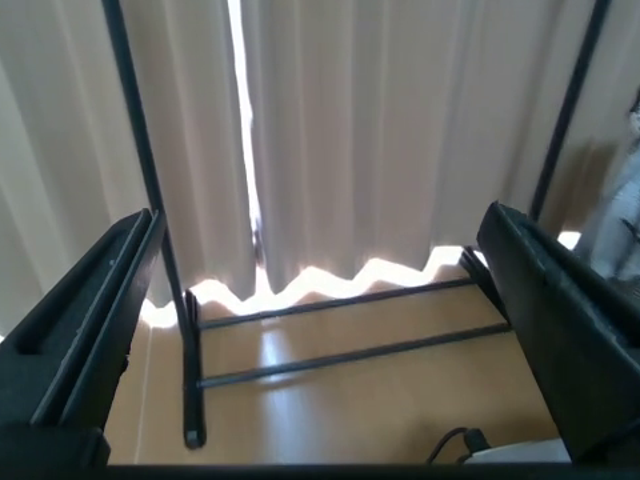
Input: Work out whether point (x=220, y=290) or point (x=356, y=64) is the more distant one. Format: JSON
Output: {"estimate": "point (x=220, y=290)"}
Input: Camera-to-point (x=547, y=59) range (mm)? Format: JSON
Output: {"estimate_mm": 937}
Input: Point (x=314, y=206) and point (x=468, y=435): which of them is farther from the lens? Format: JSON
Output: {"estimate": "point (x=314, y=206)"}
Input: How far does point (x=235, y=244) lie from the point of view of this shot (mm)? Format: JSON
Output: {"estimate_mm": 1006}
